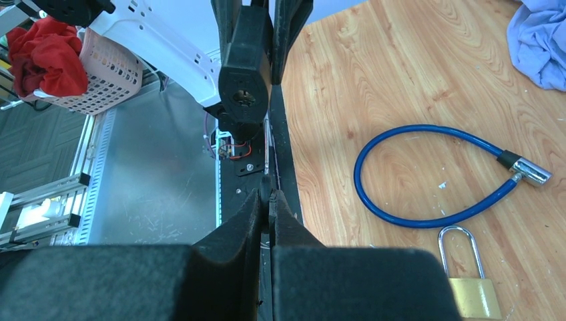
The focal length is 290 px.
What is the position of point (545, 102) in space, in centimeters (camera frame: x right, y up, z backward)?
(40.6, 8.5, -43.5)

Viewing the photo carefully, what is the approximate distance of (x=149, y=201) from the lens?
634 millimetres

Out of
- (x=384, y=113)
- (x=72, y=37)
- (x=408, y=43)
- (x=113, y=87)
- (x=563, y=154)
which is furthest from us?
(x=113, y=87)

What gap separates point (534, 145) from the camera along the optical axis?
415mm

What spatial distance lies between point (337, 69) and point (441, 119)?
0.770ft

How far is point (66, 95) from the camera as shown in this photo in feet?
2.243

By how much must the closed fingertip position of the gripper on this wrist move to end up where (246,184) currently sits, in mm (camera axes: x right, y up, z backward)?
(-59, -30, -409)

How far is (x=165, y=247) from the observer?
35mm

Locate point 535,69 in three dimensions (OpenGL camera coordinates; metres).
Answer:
(0.401, 0.140, -0.447)

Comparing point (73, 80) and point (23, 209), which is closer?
point (73, 80)

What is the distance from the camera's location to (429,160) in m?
0.460

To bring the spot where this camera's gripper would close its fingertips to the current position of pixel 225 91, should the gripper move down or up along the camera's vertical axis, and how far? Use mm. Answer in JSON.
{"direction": "up", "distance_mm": 58}

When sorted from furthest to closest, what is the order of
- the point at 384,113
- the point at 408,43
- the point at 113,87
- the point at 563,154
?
1. the point at 113,87
2. the point at 408,43
3. the point at 384,113
4. the point at 563,154

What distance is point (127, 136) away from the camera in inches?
30.21

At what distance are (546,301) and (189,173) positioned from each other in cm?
60.4

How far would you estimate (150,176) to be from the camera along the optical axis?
2.185ft

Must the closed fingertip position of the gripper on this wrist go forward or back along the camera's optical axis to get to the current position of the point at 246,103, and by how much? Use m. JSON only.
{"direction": "forward", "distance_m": 0.026}

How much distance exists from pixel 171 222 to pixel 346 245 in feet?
1.162

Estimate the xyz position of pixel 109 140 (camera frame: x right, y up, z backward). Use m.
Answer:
(-0.470, 0.051, -0.787)

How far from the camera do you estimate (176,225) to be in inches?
22.75

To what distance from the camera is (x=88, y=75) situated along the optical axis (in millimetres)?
686

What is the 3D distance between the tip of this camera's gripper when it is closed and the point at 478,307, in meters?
0.354

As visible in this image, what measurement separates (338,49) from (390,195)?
0.355 meters

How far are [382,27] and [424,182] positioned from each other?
14.37 inches

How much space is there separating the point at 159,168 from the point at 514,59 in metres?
0.727

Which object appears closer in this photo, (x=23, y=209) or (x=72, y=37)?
(x=72, y=37)

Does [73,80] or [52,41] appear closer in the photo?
[52,41]
